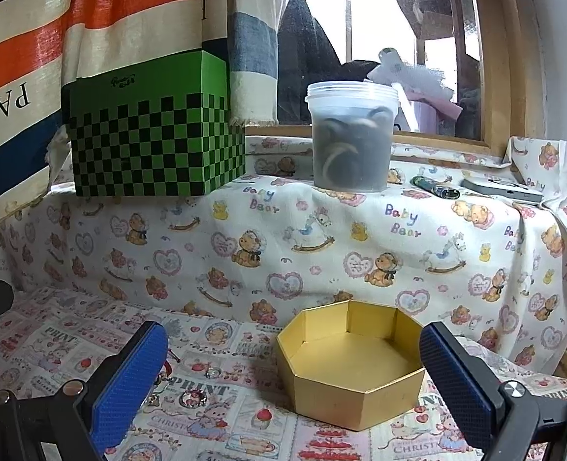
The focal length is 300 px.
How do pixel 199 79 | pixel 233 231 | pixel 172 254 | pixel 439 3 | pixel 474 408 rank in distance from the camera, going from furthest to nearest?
pixel 439 3 > pixel 172 254 > pixel 233 231 > pixel 199 79 > pixel 474 408

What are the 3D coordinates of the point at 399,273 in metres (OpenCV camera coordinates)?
(0.112, 0.041, 0.274)

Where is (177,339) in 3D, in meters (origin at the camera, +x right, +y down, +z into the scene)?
(-0.107, 0.109, 0.278)

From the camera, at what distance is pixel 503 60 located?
31.5 centimetres

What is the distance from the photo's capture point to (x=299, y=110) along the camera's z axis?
1.625 ft

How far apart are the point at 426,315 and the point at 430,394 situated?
0.335 ft

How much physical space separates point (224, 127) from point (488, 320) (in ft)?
1.155

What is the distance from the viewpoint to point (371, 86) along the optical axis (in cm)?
24.7

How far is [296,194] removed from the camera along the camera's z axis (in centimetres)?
27.2

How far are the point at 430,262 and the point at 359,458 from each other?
184 mm

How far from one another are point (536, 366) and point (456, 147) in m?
0.326

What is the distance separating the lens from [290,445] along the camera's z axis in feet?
0.537

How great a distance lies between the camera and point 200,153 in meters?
0.250

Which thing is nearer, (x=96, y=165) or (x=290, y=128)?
(x=96, y=165)

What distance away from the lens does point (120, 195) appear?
30.1 centimetres

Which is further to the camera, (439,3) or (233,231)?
(439,3)

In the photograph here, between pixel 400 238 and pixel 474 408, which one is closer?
pixel 474 408

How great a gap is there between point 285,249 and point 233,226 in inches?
2.14

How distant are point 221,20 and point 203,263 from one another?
11.64 inches

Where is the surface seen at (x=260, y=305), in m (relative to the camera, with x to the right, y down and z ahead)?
(-0.024, 0.077, 0.307)

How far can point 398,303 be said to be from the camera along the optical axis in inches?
11.15

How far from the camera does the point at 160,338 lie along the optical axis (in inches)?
3.83

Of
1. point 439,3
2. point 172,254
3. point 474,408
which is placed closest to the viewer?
point 474,408
